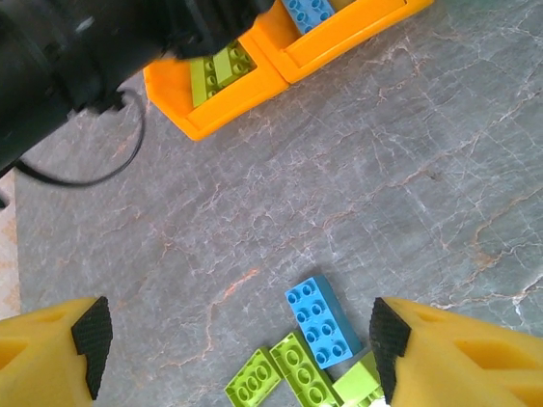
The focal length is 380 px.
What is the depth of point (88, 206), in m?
0.57
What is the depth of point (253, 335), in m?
0.36
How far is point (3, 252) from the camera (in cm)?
78.4
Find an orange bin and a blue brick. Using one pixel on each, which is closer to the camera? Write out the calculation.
Orange bin: at (167, 76), depth ≈ 37.7 cm
Blue brick: at (332, 339), depth ≈ 28.7 cm
Compare the depths: 28.7 < 37.7
Answer: blue brick
